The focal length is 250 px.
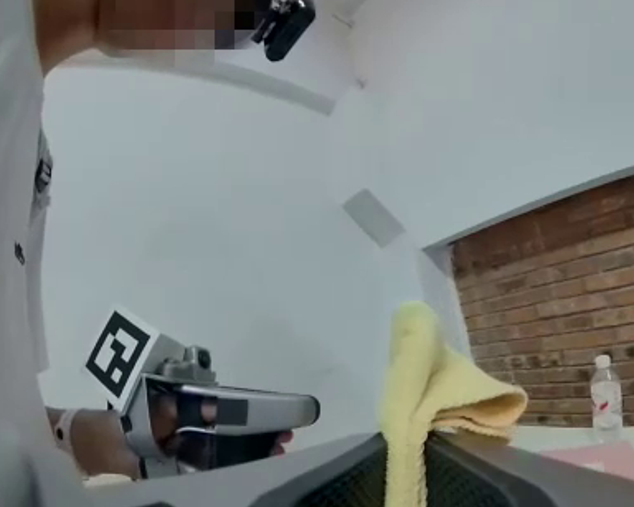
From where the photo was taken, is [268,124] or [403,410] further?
[268,124]

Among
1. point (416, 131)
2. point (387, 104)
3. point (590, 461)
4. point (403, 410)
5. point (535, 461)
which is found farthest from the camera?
point (387, 104)

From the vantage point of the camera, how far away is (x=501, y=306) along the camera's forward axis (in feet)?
2.357

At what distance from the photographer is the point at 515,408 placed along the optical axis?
7.3 centimetres

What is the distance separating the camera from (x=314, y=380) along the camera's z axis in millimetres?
676

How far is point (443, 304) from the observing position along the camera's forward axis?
0.844m

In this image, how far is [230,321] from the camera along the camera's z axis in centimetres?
66.1

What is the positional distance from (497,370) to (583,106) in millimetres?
948

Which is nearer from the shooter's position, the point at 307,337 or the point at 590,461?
the point at 590,461

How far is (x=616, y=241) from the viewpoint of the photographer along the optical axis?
1.311ft

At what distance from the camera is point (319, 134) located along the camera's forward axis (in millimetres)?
1083

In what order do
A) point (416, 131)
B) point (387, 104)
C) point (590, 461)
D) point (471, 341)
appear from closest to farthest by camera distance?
1. point (590, 461)
2. point (471, 341)
3. point (416, 131)
4. point (387, 104)

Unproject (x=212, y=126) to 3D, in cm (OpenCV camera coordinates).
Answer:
(-36.8, -43.0, 86.4)

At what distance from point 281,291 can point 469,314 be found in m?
0.709

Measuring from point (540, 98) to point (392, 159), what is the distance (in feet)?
1.953

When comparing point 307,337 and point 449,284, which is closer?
point 307,337

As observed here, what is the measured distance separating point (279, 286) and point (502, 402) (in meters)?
0.711

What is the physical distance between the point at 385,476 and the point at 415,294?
32.95 inches

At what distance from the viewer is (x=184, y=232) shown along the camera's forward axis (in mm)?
701

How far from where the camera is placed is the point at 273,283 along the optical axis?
2.478 feet

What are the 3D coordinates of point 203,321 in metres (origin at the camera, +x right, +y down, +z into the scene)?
(-0.292, 0.158, 0.634)

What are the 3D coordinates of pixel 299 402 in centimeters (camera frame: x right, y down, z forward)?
(-1.9, 11.1, 17.5)

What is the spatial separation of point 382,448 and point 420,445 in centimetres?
1.6
